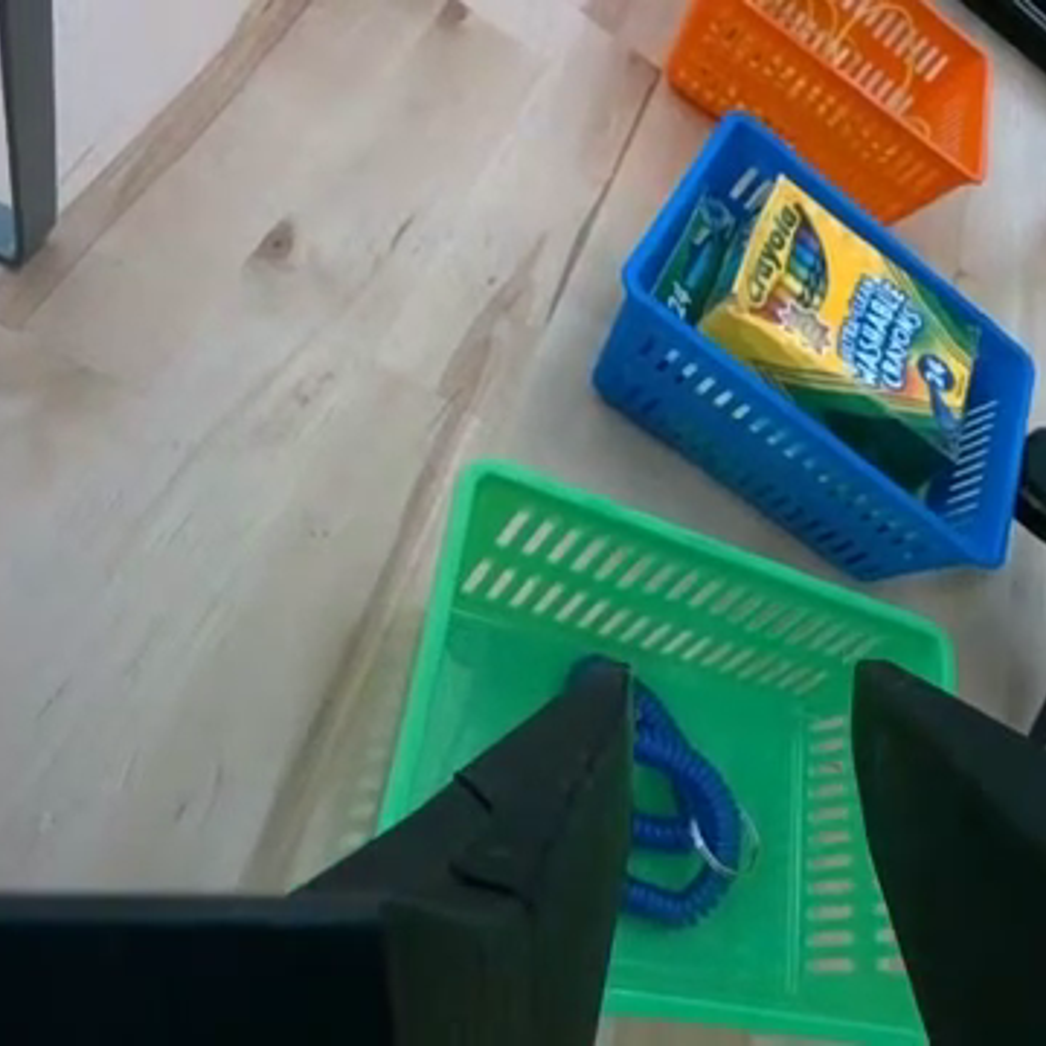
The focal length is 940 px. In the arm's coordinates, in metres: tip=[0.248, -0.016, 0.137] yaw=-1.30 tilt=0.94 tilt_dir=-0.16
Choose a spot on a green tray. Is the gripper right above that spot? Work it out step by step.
Green tray: pixel (597, 629)
Going straight down, the gripper lands at: (401, 862)
Offset right in the image ≈ 0.044 m
Offset up in the image ≈ 0.064 m
Image right, in the arm's axes = (cos(yaw), sin(yaw)) = (cos(-1.30), sin(-1.30)) = (0.267, -0.964)
Image up, in the arm's axes = (-sin(yaw), cos(yaw)) = (0.964, 0.267)
Move = offset right × image right + offset up × image up = 0.044 × (0.267, -0.964) + 0.064 × (0.964, 0.267) = (0.073, -0.025) m
New position = tip + move = (0.248, -0.016) + (0.073, -0.025) = (0.321, -0.041) m
Distance to move = √(0.073² + (-0.025)²) = 0.077 m
Lined up (within 0.02 m)? 0.077 ≥ 0.02, so no
